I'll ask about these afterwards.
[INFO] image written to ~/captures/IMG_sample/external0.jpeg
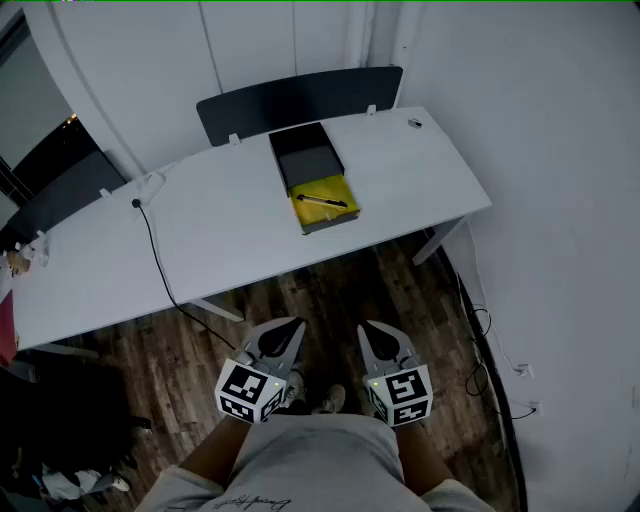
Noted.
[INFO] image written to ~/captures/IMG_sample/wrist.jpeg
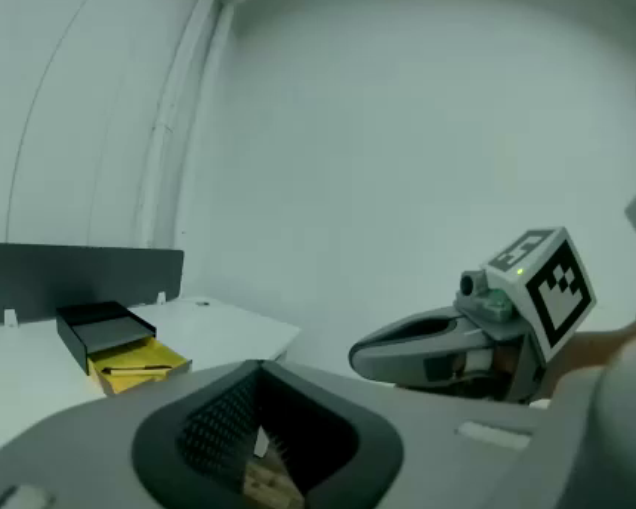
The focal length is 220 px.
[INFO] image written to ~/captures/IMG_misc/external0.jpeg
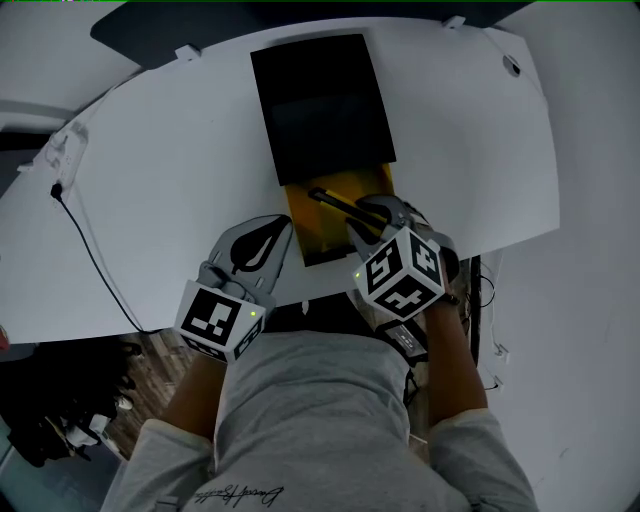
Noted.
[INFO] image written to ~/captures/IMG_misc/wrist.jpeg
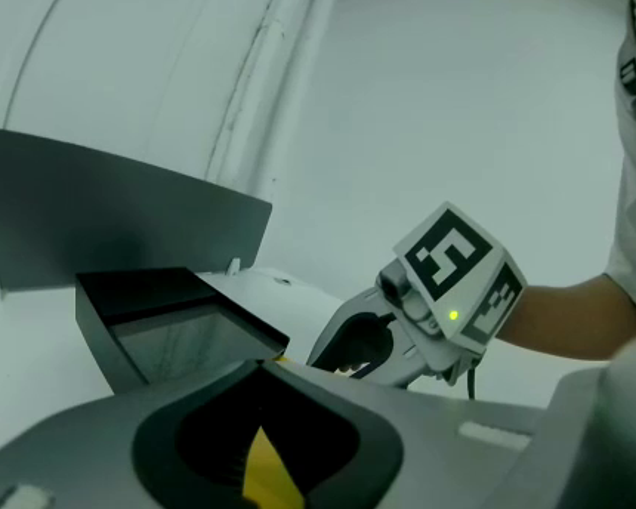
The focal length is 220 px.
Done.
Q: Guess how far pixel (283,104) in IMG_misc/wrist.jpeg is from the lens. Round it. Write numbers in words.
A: seventy-two centimetres
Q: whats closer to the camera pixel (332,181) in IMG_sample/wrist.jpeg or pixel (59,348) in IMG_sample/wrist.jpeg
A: pixel (59,348) in IMG_sample/wrist.jpeg
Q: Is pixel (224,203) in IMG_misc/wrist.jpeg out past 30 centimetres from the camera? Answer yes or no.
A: yes
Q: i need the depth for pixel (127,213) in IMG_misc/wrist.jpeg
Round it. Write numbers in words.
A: thirty centimetres
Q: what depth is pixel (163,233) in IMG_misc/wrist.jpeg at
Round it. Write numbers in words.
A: thirty-nine centimetres
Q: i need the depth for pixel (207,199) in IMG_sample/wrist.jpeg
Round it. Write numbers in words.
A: one hundred thirteen centimetres
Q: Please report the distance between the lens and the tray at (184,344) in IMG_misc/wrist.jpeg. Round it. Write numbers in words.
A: twenty-two centimetres
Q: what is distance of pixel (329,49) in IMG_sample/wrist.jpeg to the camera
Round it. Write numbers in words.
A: one hundred three centimetres
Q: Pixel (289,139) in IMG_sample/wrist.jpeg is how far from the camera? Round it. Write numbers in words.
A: one hundred seven centimetres
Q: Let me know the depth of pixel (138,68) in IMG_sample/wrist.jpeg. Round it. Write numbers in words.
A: fifty-nine centimetres
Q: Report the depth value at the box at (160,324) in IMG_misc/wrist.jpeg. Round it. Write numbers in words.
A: twenty-three centimetres
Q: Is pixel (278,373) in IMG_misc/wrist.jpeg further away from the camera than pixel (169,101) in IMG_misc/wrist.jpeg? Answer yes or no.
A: no
